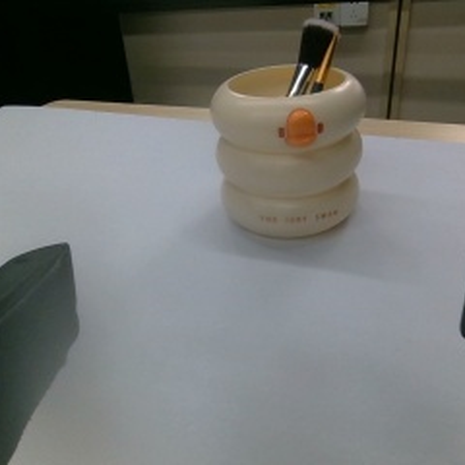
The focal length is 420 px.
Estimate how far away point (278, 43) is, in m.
1.485
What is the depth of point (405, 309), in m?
0.235
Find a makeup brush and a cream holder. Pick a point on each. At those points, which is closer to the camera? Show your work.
Makeup brush: at (318, 31), depth ≈ 28.5 cm
Cream holder: at (287, 150), depth ≈ 25.4 cm
Comparison: 25.4 < 28.5
Answer: cream holder
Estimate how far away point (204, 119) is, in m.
0.591
